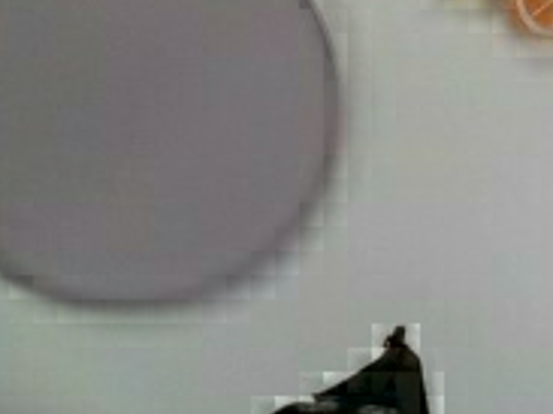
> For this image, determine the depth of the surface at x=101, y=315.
Its depth is about 53.2 cm.
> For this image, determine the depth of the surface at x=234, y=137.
Its depth is about 52.0 cm.
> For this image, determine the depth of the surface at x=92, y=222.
Its depth is about 52.6 cm.
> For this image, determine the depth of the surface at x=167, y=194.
Its depth is about 52.3 cm.
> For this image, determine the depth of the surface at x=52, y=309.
Its depth is about 53.6 cm.
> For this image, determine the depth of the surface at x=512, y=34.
Its depth is about 51.4 cm.
